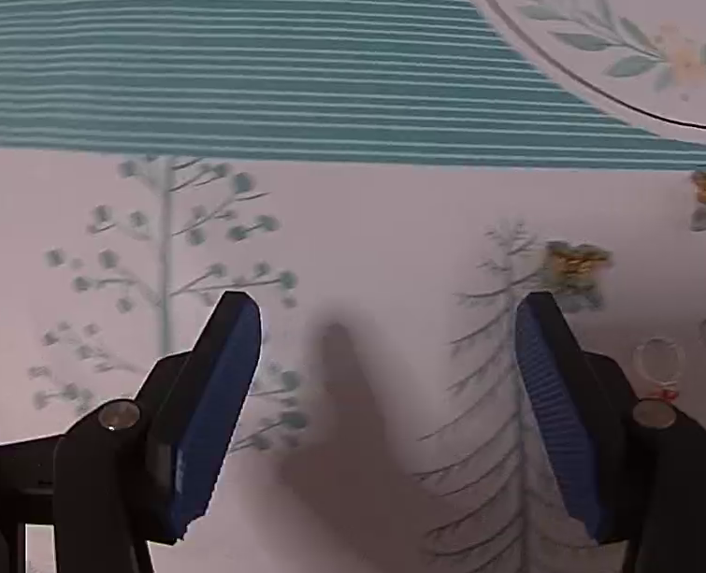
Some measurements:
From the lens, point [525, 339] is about 11.4 cm away.
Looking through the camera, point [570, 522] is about 15.3 cm away.
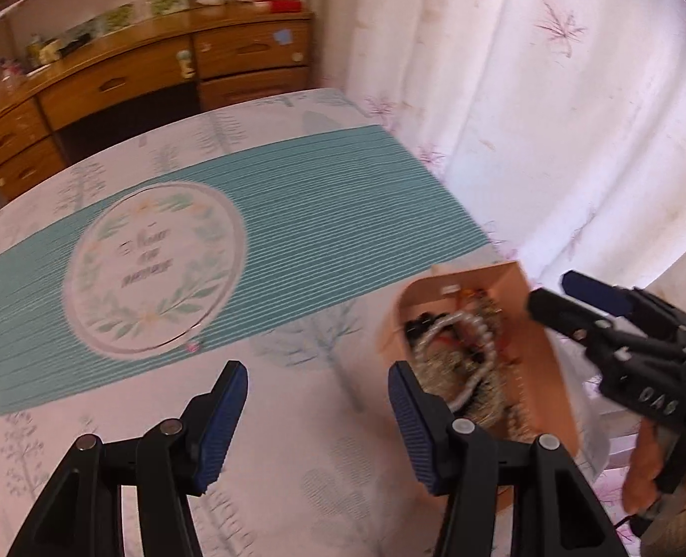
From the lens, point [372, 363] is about 22.3 cm away.
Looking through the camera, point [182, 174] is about 30.4 cm away.
